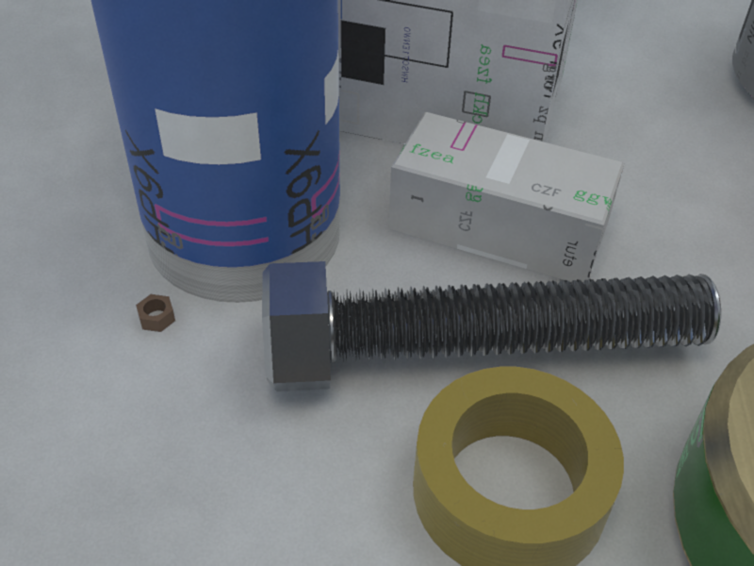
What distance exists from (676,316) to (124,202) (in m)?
0.175

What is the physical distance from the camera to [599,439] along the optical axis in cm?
21.7

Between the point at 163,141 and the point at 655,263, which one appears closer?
the point at 163,141

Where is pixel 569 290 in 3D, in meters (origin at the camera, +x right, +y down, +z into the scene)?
(0.051, 0.002, 0.243)

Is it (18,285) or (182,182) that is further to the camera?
(18,285)

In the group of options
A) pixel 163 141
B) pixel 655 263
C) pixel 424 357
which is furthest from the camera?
pixel 655 263

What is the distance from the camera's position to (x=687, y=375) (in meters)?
0.254

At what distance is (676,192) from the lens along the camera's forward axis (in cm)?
30.7

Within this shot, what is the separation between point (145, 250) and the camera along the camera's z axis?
0.283m

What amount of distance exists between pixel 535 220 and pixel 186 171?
101 millimetres

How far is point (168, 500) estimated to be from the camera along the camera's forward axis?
0.736ft

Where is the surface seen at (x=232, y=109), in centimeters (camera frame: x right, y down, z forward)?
(-3.5, -4.2, 21.9)

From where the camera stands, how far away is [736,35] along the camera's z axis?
37.6 centimetres

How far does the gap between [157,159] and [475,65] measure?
11.0 cm

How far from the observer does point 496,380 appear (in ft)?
0.748

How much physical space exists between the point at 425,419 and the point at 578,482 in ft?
0.135

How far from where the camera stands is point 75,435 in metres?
0.237

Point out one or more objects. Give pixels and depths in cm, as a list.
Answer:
- nut (155, 306): 26.5 cm
- bolt (471, 319): 23.7 cm
